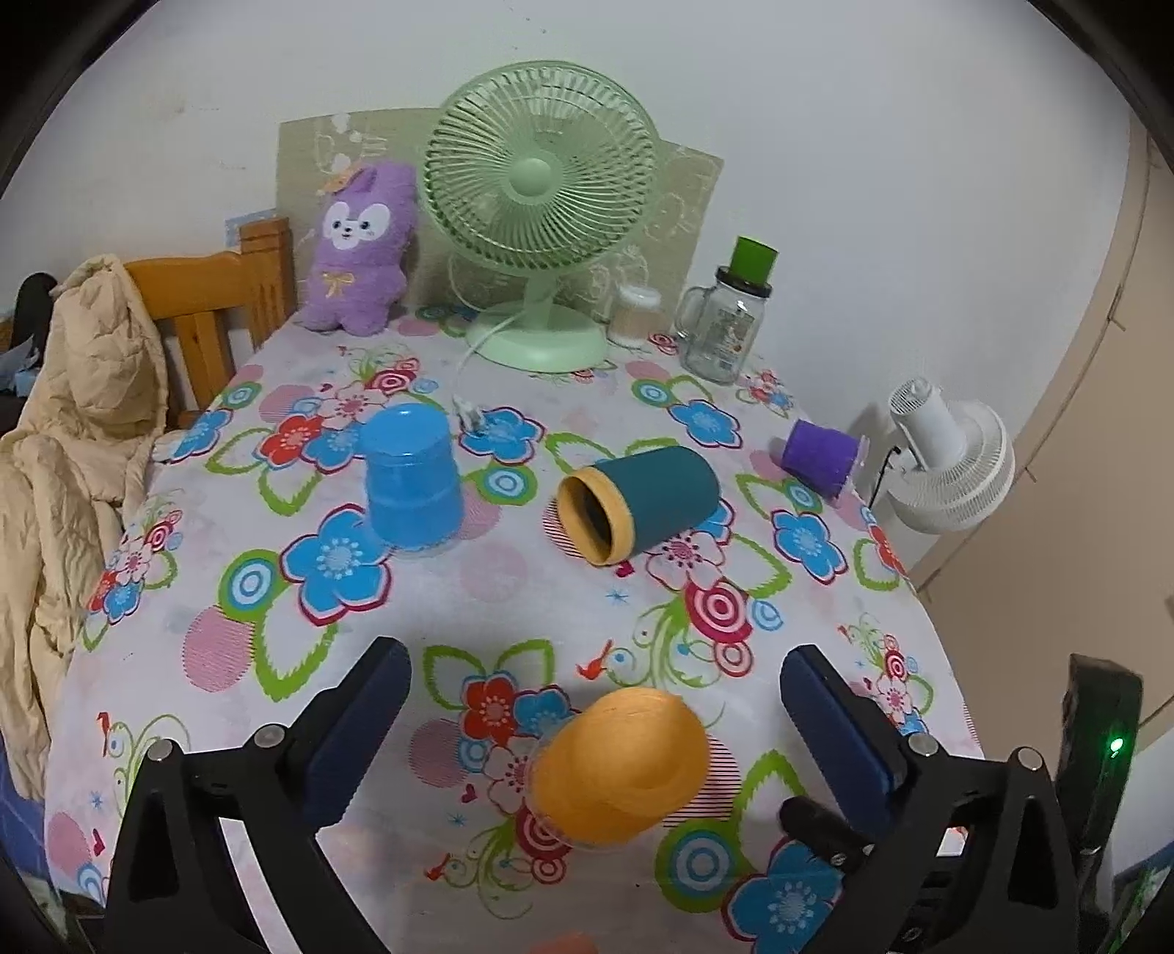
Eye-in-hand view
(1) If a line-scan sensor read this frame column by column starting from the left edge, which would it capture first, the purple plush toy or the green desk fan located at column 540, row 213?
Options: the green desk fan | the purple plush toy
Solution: the purple plush toy
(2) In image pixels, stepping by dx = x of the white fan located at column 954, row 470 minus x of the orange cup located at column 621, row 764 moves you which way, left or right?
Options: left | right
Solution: right
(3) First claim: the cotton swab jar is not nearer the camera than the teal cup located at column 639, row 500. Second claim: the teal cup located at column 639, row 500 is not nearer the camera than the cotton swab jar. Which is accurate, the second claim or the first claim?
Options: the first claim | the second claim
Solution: the first claim
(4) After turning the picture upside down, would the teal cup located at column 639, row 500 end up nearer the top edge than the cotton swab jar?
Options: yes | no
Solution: yes
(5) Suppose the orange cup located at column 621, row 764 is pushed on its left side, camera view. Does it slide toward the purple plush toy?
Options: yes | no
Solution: no
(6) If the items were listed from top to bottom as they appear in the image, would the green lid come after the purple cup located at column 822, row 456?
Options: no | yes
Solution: no
